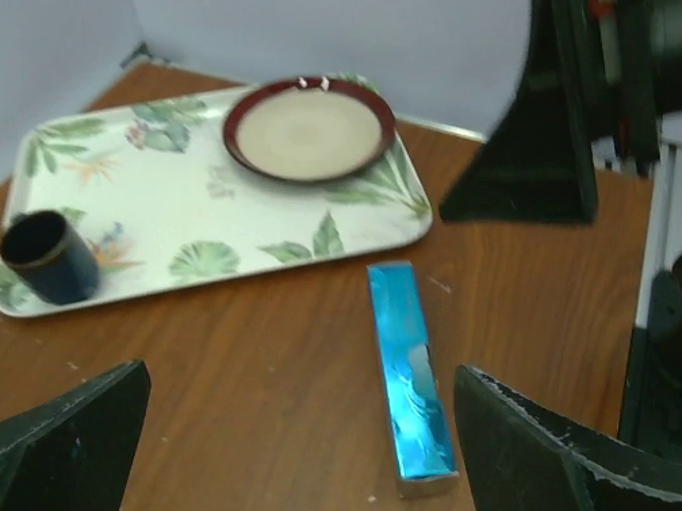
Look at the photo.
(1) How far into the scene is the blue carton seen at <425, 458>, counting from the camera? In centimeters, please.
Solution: Approximately 36.6 centimeters.
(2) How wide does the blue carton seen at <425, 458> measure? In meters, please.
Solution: Approximately 0.037 meters.
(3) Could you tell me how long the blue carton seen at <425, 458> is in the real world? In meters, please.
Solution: Approximately 0.191 meters.
